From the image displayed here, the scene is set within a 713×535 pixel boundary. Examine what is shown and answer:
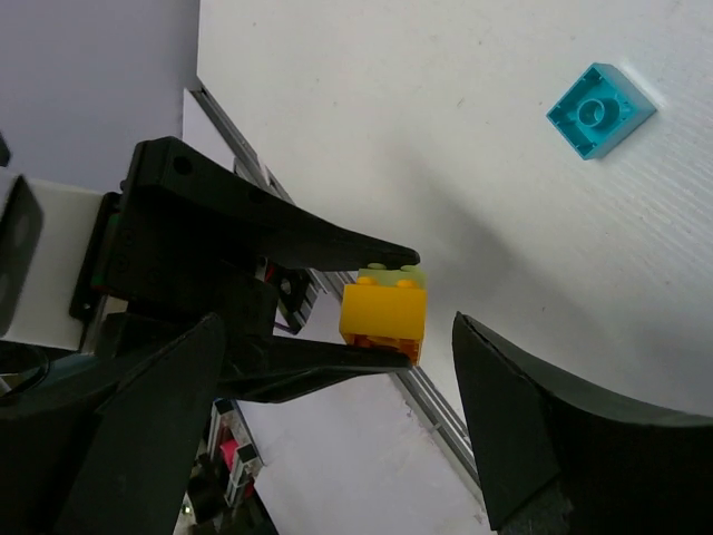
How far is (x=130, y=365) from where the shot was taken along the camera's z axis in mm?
96

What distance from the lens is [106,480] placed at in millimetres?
79

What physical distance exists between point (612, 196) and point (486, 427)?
6.86 inches

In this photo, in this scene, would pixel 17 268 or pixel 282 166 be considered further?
pixel 282 166

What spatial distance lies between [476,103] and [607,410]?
0.250 metres

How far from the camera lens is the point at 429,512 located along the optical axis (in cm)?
42.3

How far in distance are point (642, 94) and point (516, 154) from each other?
0.237ft

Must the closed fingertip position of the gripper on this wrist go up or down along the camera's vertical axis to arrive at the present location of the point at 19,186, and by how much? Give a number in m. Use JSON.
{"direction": "up", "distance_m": 0.043}

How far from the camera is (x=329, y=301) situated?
0.480 metres

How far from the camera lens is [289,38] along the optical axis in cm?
43.0

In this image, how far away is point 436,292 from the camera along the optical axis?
0.350m

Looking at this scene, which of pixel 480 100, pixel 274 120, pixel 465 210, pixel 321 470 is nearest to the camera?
pixel 480 100

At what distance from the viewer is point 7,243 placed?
0.140 m

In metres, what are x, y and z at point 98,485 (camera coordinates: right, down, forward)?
(-0.046, 0.037, 0.076)

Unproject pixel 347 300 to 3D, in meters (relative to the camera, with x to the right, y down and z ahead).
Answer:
(-0.004, 0.010, 0.170)

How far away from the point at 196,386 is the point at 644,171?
224mm

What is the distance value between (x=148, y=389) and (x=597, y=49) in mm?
248

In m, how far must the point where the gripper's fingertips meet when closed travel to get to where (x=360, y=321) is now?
0.019

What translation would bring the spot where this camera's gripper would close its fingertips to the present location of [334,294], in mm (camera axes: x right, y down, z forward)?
(-17, 6, 321)

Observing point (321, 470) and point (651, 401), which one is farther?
point (321, 470)

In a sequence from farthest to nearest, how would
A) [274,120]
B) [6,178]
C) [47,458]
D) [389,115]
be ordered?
[274,120], [389,115], [6,178], [47,458]

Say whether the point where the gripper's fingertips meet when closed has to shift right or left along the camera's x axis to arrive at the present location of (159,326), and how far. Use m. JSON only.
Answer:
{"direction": "left", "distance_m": 0.063}

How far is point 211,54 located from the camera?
23.06 inches

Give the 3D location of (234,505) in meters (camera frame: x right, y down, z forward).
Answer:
(-0.277, 0.524, 0.980)

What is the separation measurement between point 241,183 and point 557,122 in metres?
0.160

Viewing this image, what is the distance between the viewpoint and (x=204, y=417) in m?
0.129
